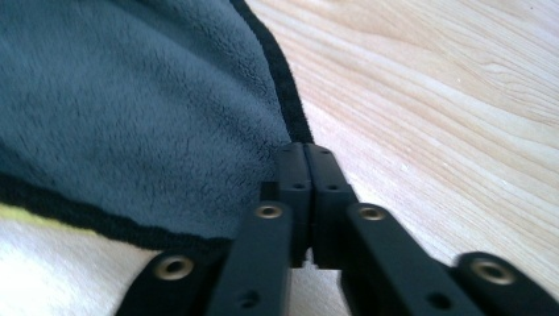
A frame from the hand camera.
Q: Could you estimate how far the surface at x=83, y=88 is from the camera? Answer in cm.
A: approx. 9.3 centimetres
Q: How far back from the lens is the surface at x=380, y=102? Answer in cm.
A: approx. 14.4 centimetres
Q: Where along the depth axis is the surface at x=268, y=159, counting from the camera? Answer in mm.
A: approx. 101 millimetres
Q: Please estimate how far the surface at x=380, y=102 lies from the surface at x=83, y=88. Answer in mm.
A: approx. 126 millimetres
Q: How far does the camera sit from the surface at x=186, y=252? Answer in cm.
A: approx. 6.1 centimetres
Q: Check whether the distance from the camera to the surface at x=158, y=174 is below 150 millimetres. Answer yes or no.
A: yes
